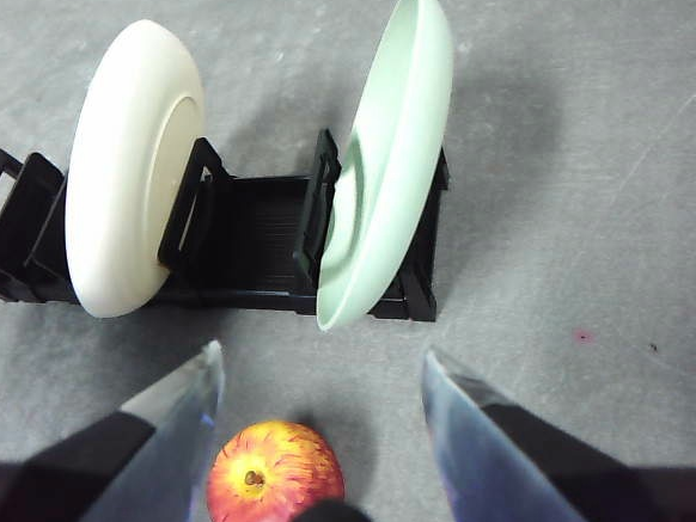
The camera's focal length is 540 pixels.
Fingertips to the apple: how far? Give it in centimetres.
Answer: 17.5 cm
